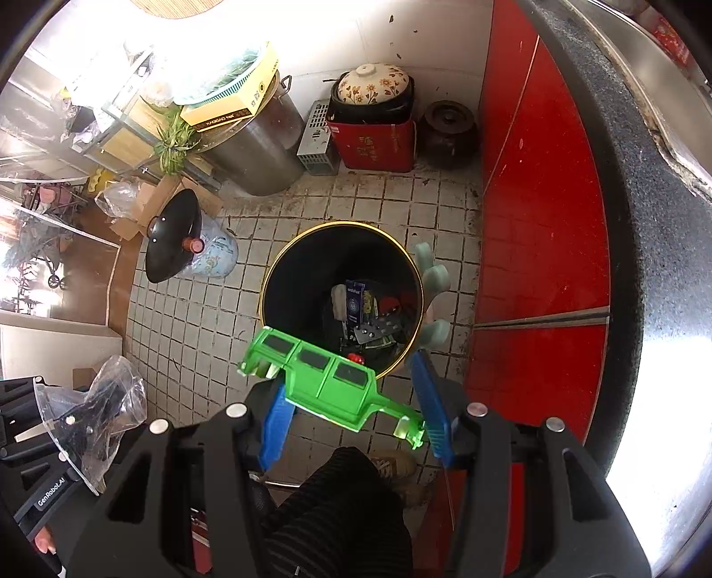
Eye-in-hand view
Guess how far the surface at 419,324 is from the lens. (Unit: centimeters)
35.8 centimeters or so.
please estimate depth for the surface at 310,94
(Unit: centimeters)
That's 86.9 centimeters.
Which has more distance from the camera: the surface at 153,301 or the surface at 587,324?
The surface at 153,301 lies farther out.
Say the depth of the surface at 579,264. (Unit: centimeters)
19.6 centimeters, roughly.
